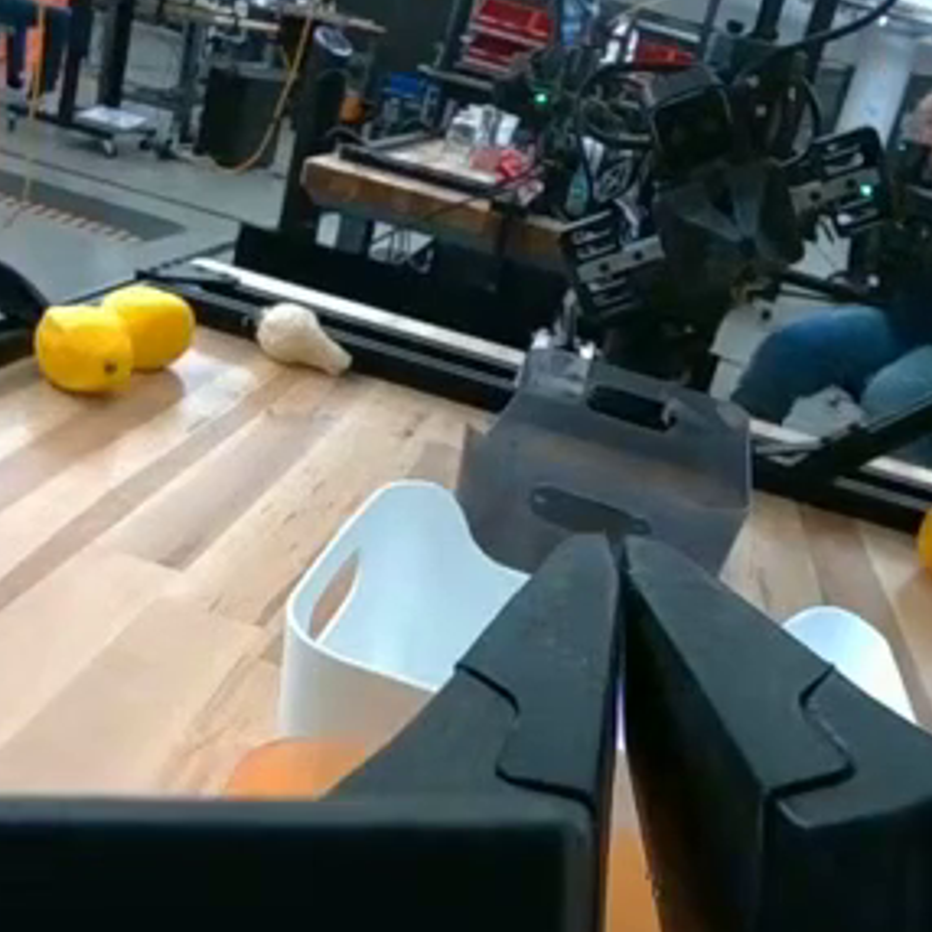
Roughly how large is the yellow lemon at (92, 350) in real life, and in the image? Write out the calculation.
Real size ≈ 5.2 cm
Edges: (37, 350), (131, 350)
Size in pixels = 131 - 37 = 94 px
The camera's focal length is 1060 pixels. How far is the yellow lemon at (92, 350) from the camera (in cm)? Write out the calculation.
Depth = focal length × real size / size in pixels = 1060 × 5.2 / 94 = 58.6 cm
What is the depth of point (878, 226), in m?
0.569
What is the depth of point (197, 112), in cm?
551.3
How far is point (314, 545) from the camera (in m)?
0.515
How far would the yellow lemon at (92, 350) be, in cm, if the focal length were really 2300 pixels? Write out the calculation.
Depth = focal length × real size / size in pixels = 2300 × 5.2 / 94 = 127.2 cm
